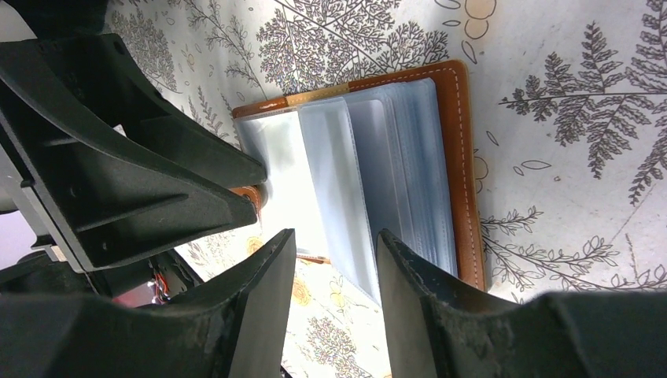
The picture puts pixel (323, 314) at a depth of 0.247 m.
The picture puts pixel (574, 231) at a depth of 0.123 m.
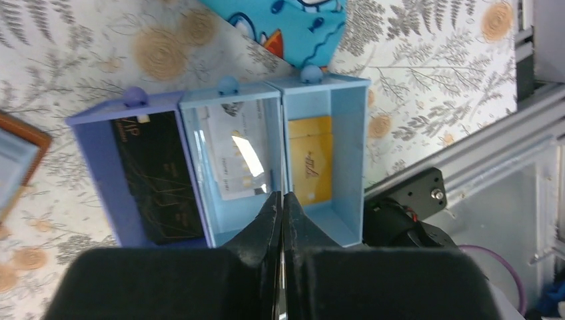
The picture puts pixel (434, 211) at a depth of 0.395 m.
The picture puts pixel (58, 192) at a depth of 0.279 m.
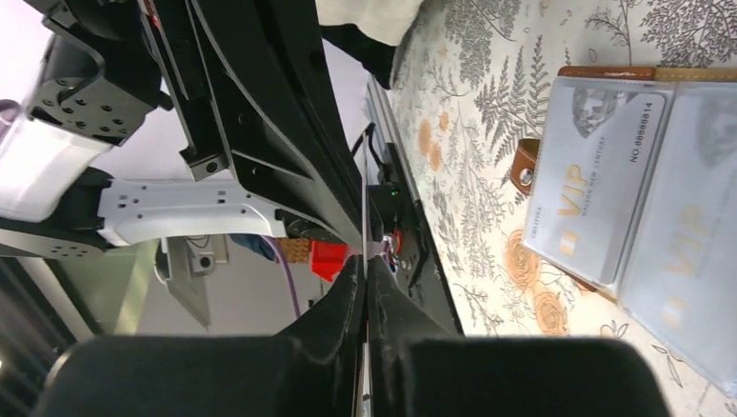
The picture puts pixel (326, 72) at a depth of 0.175 m.
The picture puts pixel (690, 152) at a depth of 0.143 m.
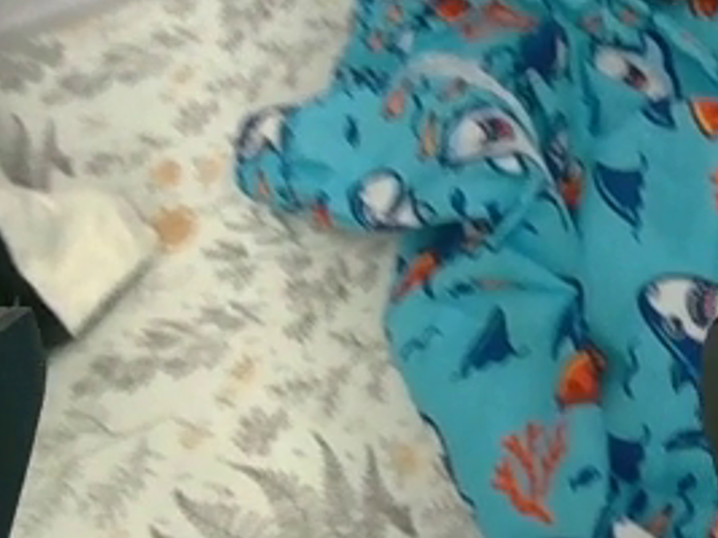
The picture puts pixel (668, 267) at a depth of 0.517 m.
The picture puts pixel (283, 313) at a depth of 0.591 m.
